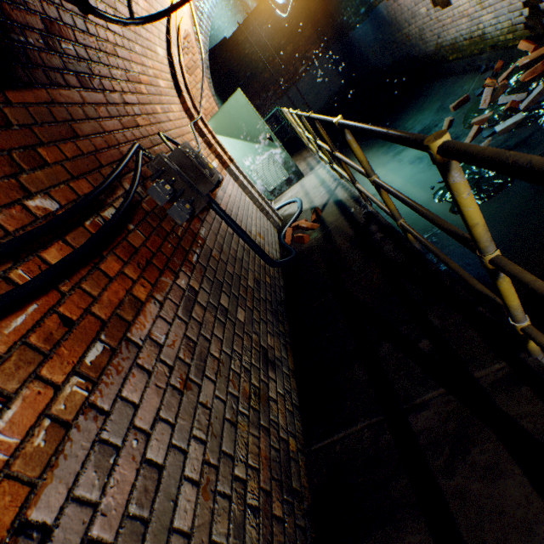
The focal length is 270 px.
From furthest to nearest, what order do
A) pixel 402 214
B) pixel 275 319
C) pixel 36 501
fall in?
1. pixel 402 214
2. pixel 275 319
3. pixel 36 501

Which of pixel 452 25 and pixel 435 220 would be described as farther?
pixel 452 25

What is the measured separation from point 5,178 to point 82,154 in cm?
56

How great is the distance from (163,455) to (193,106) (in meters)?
4.48

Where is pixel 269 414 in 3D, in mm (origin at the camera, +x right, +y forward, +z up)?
(-13, 1719, -900)

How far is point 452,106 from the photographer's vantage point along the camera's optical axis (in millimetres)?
4980

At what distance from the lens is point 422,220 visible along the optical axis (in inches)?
159

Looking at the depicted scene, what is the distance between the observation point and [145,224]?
177 centimetres

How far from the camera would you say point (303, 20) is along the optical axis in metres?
9.89

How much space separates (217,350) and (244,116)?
5.20 meters

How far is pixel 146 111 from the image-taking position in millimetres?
2680

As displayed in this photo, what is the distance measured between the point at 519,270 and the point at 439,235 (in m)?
3.09

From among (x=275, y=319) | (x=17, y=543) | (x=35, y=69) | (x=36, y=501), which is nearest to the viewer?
(x=17, y=543)

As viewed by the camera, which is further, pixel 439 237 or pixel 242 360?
pixel 439 237

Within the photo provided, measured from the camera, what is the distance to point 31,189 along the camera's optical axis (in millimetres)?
1174

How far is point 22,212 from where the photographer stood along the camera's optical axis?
3.58ft

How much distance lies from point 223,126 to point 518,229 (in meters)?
5.17

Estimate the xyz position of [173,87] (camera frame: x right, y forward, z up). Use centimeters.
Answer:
(-138, 381, 259)

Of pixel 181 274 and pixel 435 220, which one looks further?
pixel 181 274

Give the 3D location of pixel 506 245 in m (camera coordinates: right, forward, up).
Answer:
(2.50, 2.91, 0.29)

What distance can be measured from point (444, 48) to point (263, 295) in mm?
6676

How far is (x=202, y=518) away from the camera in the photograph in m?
1.03

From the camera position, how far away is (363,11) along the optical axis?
7.35m
